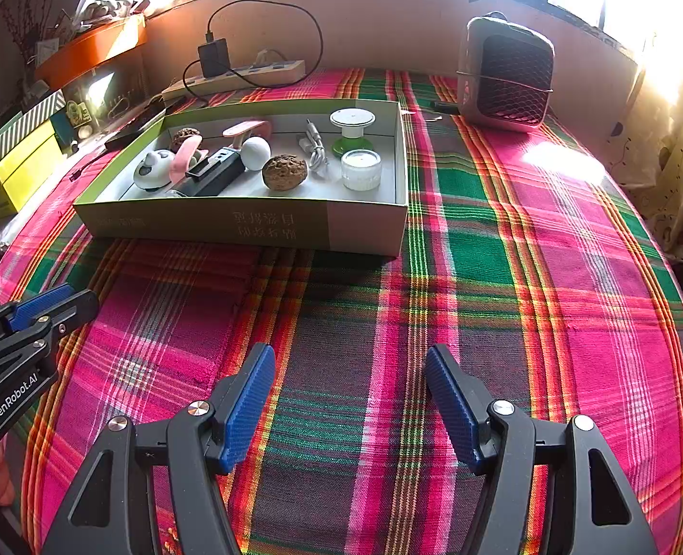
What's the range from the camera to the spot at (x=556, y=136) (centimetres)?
29.5 centimetres.
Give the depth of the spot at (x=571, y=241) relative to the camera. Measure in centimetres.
16.5 centimetres.
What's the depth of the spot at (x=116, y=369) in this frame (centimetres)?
11.8 centimetres.
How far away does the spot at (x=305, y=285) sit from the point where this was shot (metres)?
0.149 metres.
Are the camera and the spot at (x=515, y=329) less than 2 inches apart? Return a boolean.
False
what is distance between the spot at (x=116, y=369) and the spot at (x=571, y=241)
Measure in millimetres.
299 millimetres.
